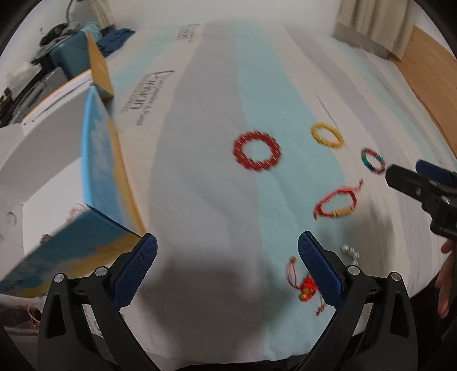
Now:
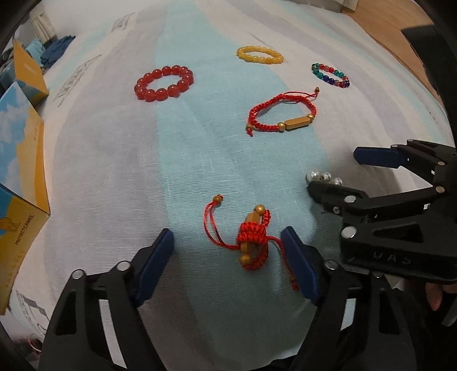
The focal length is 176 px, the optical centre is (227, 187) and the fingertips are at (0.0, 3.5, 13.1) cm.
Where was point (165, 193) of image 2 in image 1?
[262, 249]
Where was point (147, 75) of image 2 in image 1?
[242, 137]
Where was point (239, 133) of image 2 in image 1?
[309, 215]
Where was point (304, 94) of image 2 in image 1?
[353, 188]
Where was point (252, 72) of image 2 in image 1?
[321, 156]
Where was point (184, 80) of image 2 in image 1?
[275, 156]
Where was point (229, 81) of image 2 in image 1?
[306, 164]
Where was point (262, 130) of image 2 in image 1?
[322, 216]
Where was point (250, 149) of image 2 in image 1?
[313, 229]
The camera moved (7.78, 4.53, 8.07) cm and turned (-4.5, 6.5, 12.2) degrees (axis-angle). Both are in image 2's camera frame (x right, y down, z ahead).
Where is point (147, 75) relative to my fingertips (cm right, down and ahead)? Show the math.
Same point in image 1: (242, 137)
Lens distortion: too large to triangulate
Estimated depth ≈ 17.5 cm
Right of the camera ≈ -10.2 cm
Down from the camera ≈ -14.4 cm
From the fingertips = (right, down, depth) − fingertips = (-10.2, -14.4, 17.5) − (0.0, 3.5, 13.1) = (-10.2, -17.9, 4.4) cm
Between the fingers? no
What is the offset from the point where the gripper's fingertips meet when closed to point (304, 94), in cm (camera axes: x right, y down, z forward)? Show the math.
Same point in image 1: (353, 188)
Lens distortion: too large to triangulate
Estimated depth ≈ 16.1 cm
Right of the camera ≈ 8.6 cm
Down from the camera ≈ -10.4 cm
From the fingertips = (right, down, depth) − fingertips = (8.6, -10.4, 16.1) − (0.0, 3.5, 13.1) = (8.6, -13.9, 3.0) cm
Between the fingers? no
